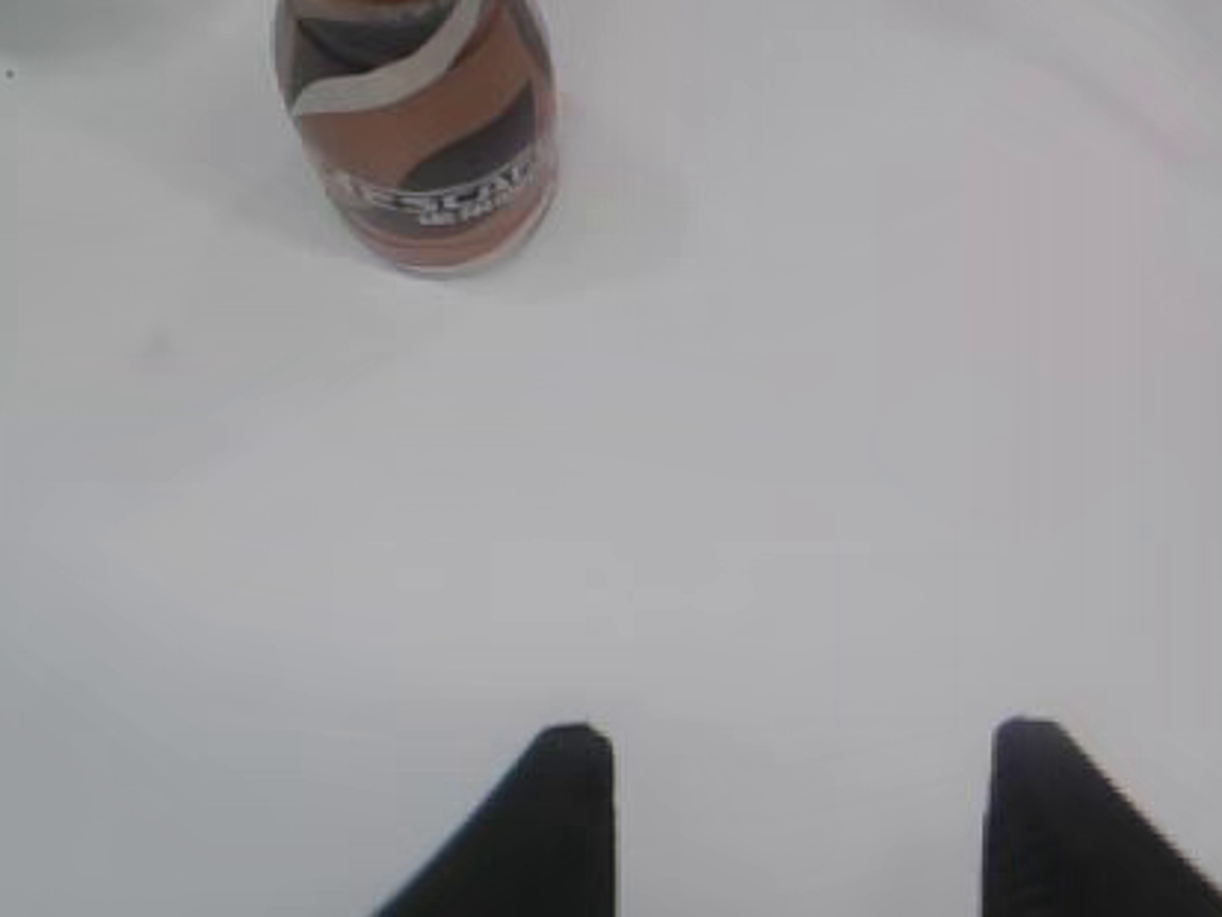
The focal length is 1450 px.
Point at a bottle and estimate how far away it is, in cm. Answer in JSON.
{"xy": [409, 34], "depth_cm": 27.0}
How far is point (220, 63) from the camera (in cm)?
38.3
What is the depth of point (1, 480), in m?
0.358
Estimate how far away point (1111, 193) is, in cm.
41.0
